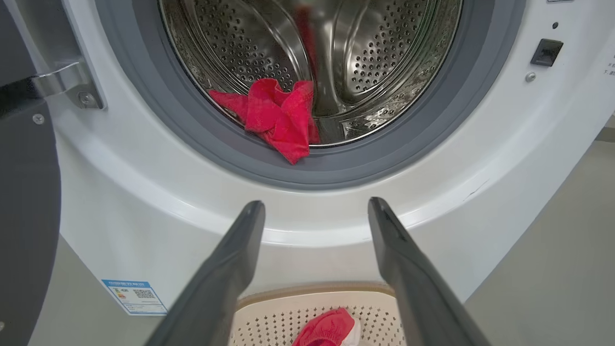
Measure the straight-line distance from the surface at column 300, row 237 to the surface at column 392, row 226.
roughly 10.6 inches
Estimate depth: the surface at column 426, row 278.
roughly 2.6 inches
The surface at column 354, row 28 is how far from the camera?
roughly 19.0 inches
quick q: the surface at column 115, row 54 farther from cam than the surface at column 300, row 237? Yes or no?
no
